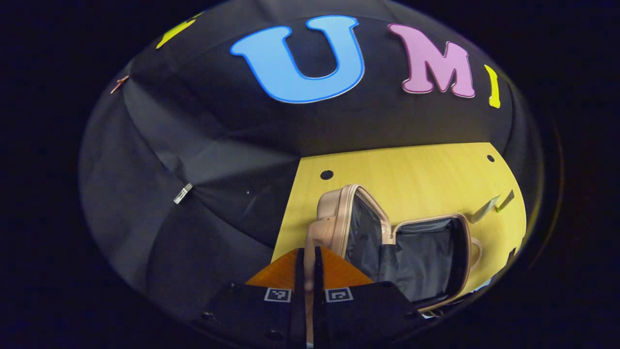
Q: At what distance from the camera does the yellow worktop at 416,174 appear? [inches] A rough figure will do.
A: ~18 in
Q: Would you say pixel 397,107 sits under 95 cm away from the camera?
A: Yes
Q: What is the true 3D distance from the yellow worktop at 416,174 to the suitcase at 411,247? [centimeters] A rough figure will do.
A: ~30 cm
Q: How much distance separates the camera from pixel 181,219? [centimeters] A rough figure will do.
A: ~37 cm
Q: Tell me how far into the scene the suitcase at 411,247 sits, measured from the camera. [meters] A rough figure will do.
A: ~0.28 m
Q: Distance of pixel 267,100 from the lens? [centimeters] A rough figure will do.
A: ~43 cm
